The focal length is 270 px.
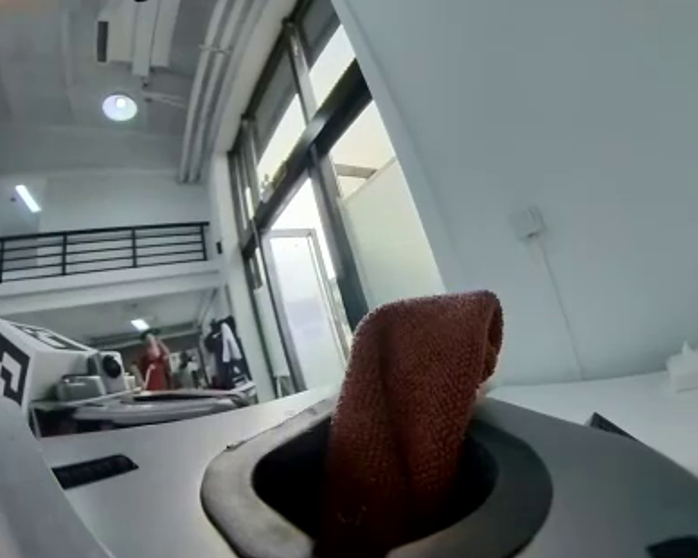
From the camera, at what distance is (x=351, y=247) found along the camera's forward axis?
188.8cm

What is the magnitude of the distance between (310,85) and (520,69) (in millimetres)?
2157

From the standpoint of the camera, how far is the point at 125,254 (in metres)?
4.035

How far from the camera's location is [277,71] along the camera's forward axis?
113.08 inches

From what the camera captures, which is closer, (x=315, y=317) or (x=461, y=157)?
(x=461, y=157)

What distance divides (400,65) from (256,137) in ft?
10.738

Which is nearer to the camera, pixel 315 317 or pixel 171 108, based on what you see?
pixel 315 317

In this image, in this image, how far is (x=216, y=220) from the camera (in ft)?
13.504

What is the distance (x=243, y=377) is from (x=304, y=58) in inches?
146.74

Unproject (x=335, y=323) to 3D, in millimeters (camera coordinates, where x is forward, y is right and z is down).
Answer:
(3110, -156, 506)

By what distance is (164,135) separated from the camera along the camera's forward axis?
4.357 meters

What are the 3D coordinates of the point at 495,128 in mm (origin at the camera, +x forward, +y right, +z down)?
(696, 454, -467)

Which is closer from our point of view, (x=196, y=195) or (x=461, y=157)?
(x=461, y=157)

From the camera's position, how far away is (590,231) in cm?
54.2

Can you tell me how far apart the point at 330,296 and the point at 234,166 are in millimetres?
2878

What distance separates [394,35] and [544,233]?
106.5 centimetres

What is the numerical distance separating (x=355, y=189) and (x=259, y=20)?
262.8cm

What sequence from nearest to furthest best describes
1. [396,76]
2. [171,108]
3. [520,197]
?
[520,197]
[396,76]
[171,108]

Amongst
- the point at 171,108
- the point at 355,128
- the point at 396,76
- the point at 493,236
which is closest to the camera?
the point at 493,236

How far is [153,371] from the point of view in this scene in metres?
2.770

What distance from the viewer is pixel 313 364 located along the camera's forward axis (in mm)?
2967

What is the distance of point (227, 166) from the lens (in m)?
4.280

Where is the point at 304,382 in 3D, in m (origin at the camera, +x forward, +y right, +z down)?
(2.883, -0.484, 1.121)
